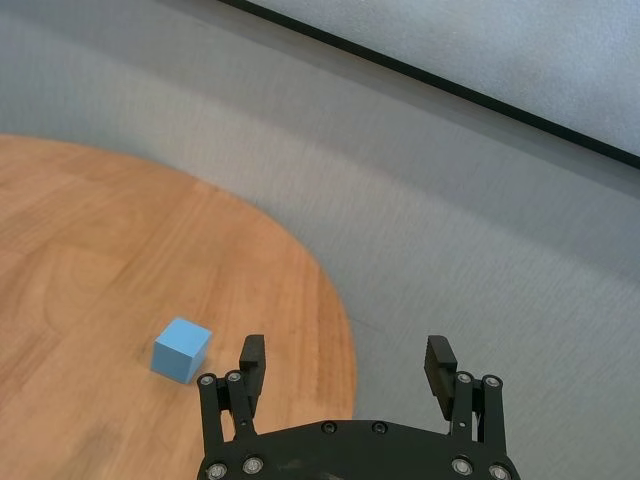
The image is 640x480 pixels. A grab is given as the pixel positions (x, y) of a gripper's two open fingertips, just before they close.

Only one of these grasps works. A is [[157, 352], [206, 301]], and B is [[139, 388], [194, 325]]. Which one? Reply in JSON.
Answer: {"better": "B", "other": "finger_hits_object"}

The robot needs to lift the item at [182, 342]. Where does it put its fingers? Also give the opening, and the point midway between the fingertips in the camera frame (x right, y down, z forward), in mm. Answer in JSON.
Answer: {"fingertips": [[148, 344], [212, 372]], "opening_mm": 53, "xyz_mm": [-106, 88, 298]}

